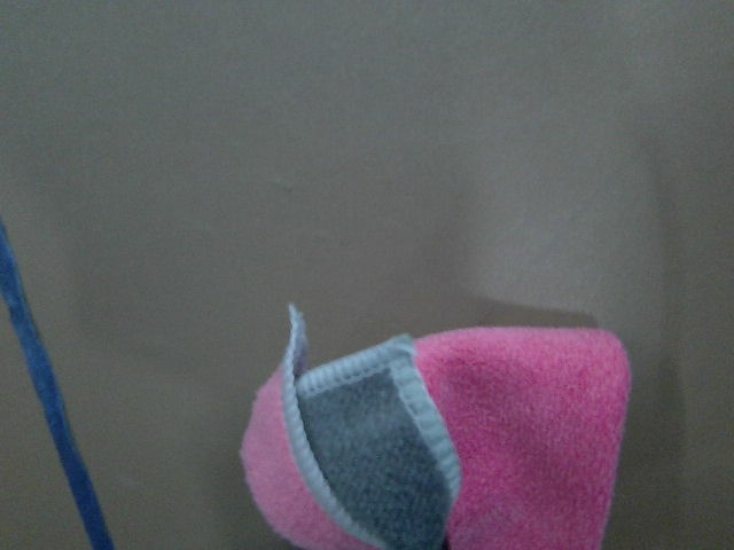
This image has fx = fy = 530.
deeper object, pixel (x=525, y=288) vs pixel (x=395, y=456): pixel (x=525, y=288)
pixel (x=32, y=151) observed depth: 0.182 meters
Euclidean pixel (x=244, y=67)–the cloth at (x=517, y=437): 0.150 meters
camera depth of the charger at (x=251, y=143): no charger in this image
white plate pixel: no white plate in view
